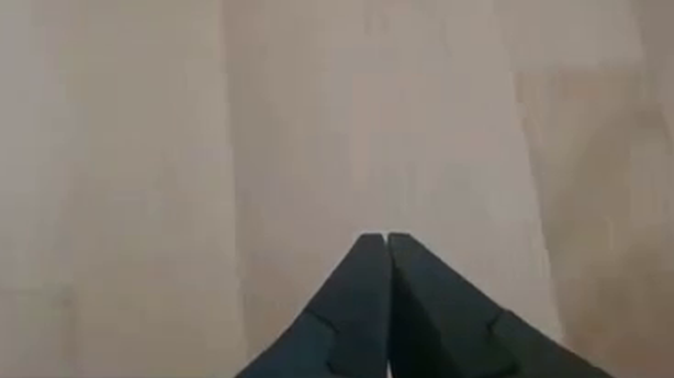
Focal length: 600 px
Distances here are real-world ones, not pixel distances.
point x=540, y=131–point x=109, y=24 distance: 14.7 centimetres
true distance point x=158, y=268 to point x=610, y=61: 16.5 centimetres
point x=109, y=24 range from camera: 19.1 centimetres
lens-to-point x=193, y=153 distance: 18.7 centimetres
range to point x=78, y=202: 18.1 centimetres
